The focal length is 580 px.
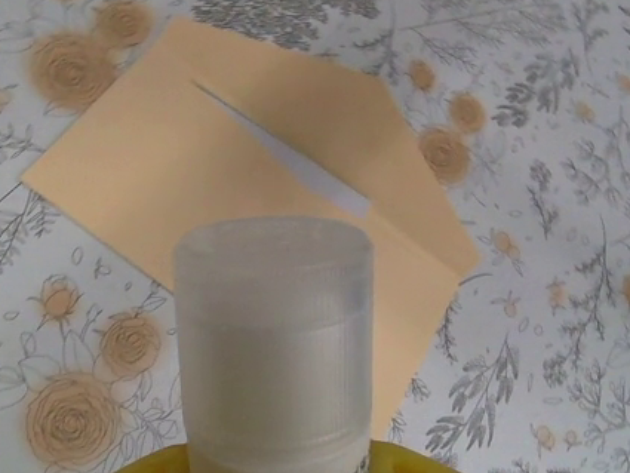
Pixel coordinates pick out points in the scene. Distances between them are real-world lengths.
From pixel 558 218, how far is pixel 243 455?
0.37 metres

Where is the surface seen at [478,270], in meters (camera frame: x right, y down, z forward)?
(0.097, 0.021, 0.354)

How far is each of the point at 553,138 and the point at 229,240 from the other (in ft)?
1.28

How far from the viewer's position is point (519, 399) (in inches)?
13.30

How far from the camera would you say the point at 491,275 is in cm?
35.7

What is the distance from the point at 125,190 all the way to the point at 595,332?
0.30m

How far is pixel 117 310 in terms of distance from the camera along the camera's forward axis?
0.864ft

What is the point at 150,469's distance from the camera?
80 millimetres

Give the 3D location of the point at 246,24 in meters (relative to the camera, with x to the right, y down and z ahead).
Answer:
(-0.040, -0.124, 0.343)

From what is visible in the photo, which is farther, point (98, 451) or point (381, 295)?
point (381, 295)

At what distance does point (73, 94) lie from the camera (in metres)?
0.29

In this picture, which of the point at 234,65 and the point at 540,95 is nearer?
the point at 234,65

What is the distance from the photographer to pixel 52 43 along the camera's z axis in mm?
291

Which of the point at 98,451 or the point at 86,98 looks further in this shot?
the point at 86,98

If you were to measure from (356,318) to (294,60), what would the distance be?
30.1cm

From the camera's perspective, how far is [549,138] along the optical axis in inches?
16.27

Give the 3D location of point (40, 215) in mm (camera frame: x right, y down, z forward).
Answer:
(-129, -10, 262)

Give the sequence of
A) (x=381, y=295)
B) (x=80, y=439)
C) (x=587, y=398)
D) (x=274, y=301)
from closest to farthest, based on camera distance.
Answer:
1. (x=274, y=301)
2. (x=80, y=439)
3. (x=381, y=295)
4. (x=587, y=398)

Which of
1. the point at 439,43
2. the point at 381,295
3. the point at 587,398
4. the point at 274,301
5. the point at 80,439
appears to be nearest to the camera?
the point at 274,301

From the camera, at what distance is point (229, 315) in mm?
63

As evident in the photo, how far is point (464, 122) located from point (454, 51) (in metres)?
0.05

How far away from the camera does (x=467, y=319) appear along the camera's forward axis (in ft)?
1.12

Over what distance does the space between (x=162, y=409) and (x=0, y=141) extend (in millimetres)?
149
